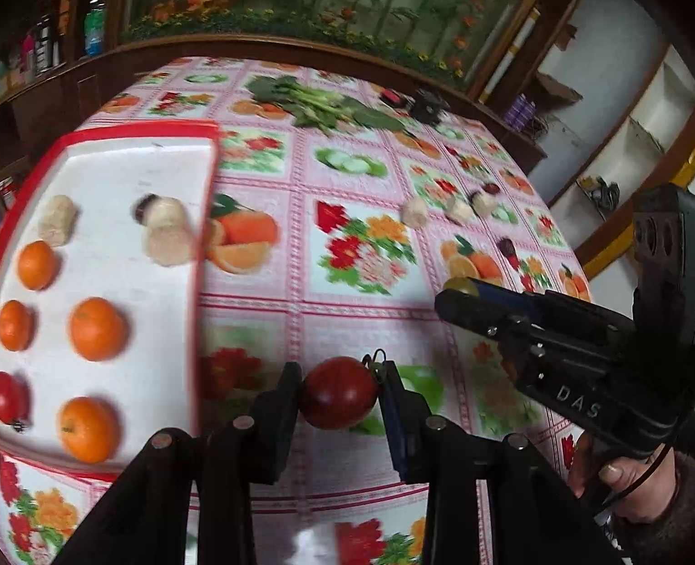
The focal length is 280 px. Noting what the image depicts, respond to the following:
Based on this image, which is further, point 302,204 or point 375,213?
point 375,213

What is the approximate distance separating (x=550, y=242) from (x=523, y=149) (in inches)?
51.34

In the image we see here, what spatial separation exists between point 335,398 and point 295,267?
120 millimetres

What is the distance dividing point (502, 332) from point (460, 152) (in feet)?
1.501

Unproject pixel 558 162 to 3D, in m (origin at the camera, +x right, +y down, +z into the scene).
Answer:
(1.302, -0.757, 1.232)

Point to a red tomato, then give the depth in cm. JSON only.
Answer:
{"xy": [339, 393], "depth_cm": 9.5}

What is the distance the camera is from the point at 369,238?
238 mm

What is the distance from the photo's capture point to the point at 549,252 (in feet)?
1.186

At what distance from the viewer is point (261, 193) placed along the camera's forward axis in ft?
0.744

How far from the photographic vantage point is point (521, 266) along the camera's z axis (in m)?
0.313

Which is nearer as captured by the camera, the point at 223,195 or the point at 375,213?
the point at 223,195

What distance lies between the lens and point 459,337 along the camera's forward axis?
21.1cm

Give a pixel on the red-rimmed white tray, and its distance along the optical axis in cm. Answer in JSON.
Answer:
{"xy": [115, 266], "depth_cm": 14.3}

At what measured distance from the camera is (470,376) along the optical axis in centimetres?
19.5

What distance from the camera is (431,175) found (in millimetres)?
349

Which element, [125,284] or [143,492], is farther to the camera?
[125,284]

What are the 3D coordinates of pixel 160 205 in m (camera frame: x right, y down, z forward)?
(-0.118, -0.051, 0.143)

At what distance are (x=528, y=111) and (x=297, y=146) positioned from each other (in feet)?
4.905

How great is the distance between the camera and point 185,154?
223mm
